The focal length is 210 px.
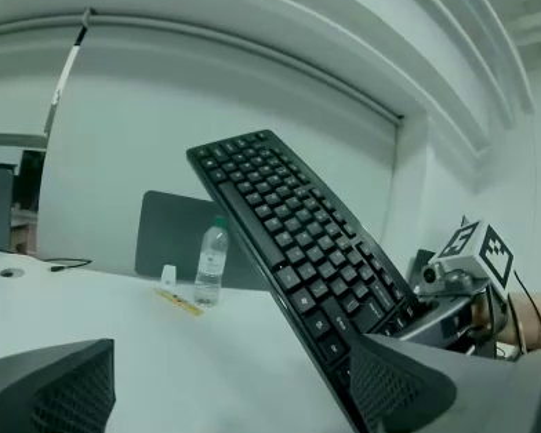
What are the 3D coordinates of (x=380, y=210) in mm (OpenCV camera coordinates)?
(655, -44, 1203)

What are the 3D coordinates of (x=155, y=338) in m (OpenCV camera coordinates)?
(-0.196, 0.213, 0.290)

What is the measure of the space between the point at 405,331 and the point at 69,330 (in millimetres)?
460

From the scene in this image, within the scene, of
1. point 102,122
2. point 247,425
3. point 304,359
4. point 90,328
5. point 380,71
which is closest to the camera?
point 247,425

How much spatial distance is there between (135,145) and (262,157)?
0.67 meters

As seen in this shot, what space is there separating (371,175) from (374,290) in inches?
44.19

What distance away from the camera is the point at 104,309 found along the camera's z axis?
1.022ft

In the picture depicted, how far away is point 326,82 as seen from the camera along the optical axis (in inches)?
39.26

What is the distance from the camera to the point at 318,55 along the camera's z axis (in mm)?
887

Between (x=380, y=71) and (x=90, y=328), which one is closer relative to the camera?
(x=90, y=328)

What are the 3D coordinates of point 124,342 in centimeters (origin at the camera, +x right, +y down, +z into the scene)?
(-23.2, 20.5, 25.1)

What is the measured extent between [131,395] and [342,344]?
0.25 meters

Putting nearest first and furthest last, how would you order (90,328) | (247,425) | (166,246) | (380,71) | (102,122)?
(247,425) < (90,328) < (166,246) < (102,122) < (380,71)

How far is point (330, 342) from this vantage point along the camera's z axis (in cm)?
15.6

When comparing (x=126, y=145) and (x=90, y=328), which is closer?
(x=90, y=328)

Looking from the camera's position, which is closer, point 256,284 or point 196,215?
point 196,215

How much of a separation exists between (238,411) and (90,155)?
92.7cm

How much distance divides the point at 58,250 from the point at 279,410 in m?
0.95

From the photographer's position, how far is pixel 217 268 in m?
0.46

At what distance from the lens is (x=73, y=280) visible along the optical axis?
0.36 metres

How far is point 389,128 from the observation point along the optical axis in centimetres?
121.0

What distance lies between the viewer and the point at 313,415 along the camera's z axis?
0.697 feet

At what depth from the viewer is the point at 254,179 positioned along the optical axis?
255mm
